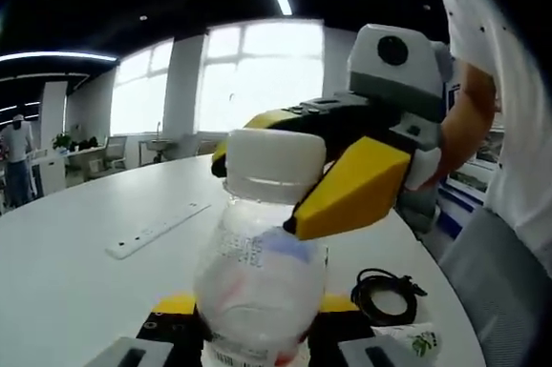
Turned a quarter turn counterclockwise, would the white power strip sit above the white cap near [274, 165] in the picture?
1. yes
2. no
Answer: 2
If a vertical line swept across the image from left to right, which would it hit last: the white power strip or the white cap near [274, 165]?
1. the white power strip
2. the white cap
Answer: 2
If the two objects were actually the same size, which would look bigger in the image, the white power strip or the white cap near [274, 165]?
1. the white power strip
2. the white cap
Answer: 2
In a depth map coloured red for near and blue for far, would the white power strip be bluer than the white cap near [274, 165]?
1. no
2. yes
Answer: 2
